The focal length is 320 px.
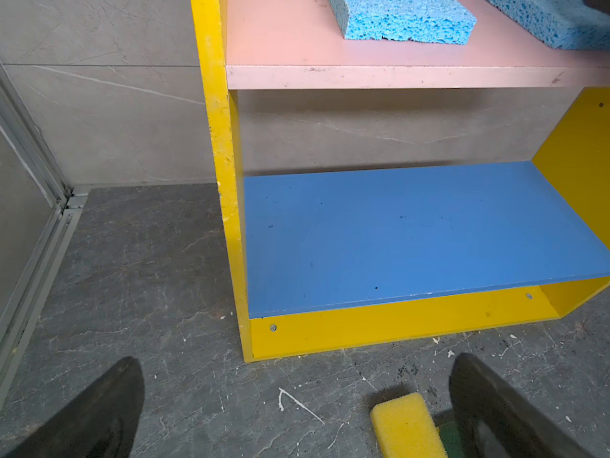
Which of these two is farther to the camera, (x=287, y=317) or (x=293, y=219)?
(x=287, y=317)

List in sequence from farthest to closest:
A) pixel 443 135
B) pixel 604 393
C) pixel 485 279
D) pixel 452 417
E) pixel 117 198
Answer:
pixel 443 135 > pixel 117 198 > pixel 604 393 > pixel 452 417 > pixel 485 279

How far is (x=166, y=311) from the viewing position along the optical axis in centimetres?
50.2

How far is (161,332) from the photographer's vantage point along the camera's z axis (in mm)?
484

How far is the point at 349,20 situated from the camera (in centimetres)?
16.8

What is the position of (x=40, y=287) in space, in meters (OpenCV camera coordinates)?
(-0.432, 0.086, 0.527)

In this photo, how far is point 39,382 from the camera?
0.436 m

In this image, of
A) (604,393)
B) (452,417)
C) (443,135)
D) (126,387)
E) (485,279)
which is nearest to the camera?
(126,387)

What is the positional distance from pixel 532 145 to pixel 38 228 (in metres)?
1.065

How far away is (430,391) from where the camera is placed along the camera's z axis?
47.2cm

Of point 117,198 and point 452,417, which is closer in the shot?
point 452,417

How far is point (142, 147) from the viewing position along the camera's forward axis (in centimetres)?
60.7

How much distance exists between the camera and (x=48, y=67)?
0.478m

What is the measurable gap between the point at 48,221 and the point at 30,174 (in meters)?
0.092

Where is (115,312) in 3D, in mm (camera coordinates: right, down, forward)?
(-286, 115, 495)

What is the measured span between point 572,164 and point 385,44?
468mm

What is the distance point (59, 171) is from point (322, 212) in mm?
543

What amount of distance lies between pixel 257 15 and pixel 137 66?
413 millimetres

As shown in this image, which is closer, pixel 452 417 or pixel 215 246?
pixel 452 417

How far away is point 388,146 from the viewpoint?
0.691m

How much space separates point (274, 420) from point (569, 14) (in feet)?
1.552

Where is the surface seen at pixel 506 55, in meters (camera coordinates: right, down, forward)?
(0.117, -0.095, 0.181)

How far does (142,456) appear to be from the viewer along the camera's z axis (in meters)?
0.404
